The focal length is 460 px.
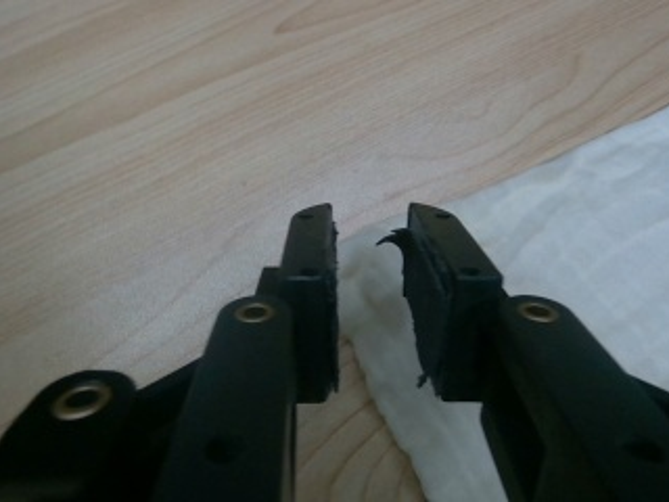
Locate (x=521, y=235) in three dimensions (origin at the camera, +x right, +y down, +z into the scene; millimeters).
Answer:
(54, -5, 129)

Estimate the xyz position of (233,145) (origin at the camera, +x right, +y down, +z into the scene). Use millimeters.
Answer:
(-32, -33, 144)

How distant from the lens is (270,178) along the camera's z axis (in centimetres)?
13.9

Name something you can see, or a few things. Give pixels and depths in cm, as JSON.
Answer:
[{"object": "cloth", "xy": [628, 229], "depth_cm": 12.8}]

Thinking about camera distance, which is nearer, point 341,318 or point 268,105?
point 341,318

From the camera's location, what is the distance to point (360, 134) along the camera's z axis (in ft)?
0.470

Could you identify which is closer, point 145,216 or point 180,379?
point 180,379

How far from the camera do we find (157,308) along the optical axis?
0.127 m

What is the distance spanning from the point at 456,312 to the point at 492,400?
1.6 cm

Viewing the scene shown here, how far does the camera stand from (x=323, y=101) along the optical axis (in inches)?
5.85

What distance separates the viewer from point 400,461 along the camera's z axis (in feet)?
0.362

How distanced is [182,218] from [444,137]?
0.275 ft

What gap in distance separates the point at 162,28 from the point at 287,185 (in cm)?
8.1

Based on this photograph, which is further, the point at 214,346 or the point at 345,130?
the point at 345,130

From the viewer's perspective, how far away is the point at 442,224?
0.315 feet

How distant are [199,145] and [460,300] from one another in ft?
0.336

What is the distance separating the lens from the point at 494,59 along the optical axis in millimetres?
152

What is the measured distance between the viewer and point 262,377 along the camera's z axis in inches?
2.40
